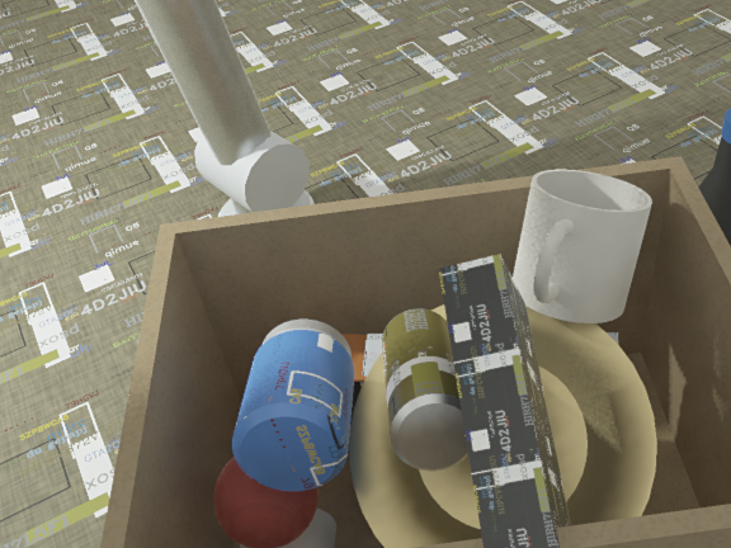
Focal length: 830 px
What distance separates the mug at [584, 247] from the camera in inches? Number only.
21.7
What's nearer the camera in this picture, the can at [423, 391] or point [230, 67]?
can at [423, 391]
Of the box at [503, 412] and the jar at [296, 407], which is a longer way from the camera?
jar
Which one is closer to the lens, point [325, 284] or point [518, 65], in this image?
point [325, 284]
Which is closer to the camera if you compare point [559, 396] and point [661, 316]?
point [559, 396]
